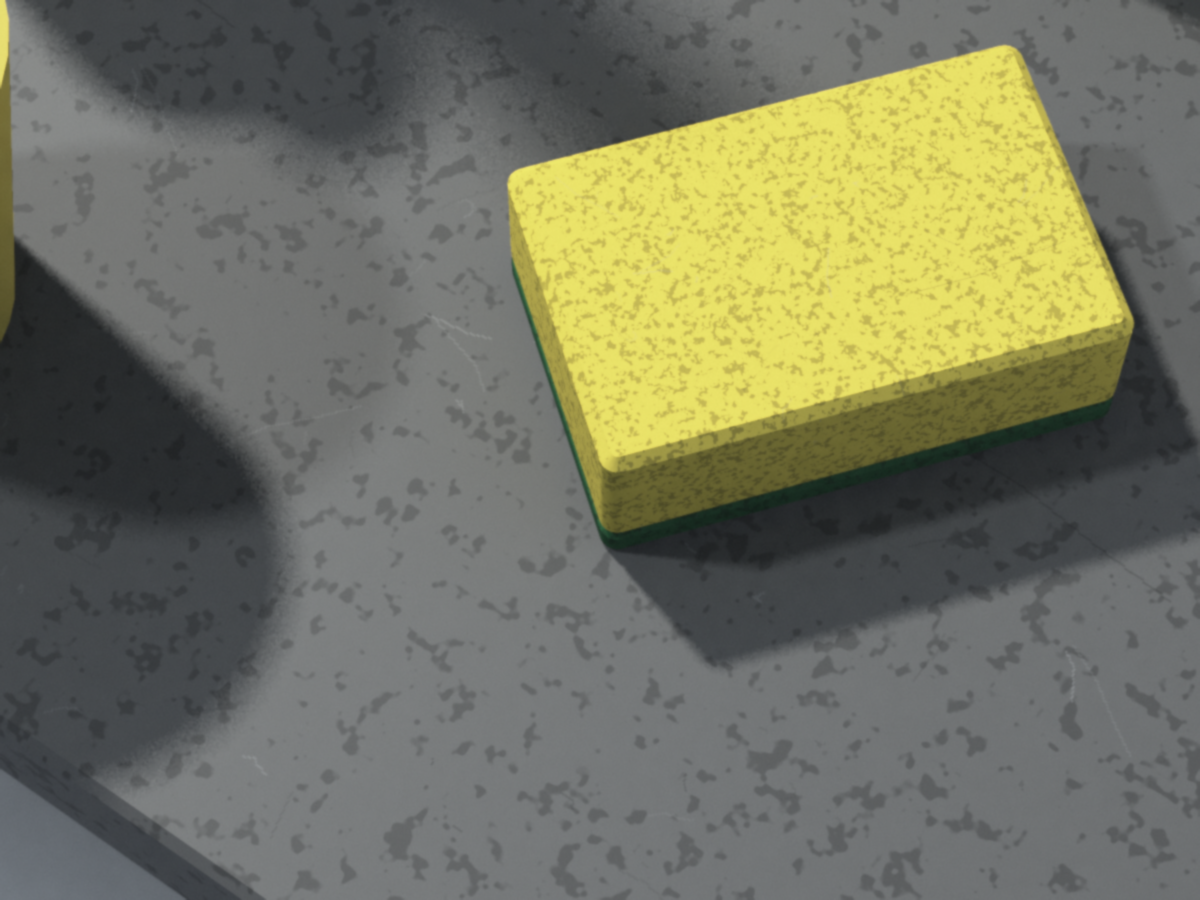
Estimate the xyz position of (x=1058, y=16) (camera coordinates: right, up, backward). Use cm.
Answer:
(8.9, 8.4, -65.8)

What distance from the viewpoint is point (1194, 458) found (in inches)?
24.20

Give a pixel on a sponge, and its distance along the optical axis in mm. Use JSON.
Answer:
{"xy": [815, 295], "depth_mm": 591}

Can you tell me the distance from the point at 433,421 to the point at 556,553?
35 mm

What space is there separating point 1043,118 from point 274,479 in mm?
153

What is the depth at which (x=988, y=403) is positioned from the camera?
0.60m

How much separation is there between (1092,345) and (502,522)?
109 mm

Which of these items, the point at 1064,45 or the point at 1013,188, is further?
the point at 1064,45

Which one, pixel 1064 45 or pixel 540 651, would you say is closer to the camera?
pixel 540 651

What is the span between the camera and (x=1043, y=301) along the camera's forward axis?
0.59 m

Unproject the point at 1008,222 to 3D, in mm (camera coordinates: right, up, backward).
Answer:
(72, 40, -598)

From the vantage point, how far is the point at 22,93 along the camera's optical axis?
65.0cm

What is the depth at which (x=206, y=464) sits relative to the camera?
0.61 metres

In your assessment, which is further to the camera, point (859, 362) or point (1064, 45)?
point (1064, 45)

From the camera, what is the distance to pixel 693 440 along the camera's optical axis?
579 millimetres

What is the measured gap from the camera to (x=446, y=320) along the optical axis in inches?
24.71

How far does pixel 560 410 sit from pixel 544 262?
0.106 feet

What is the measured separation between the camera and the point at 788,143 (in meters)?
0.60
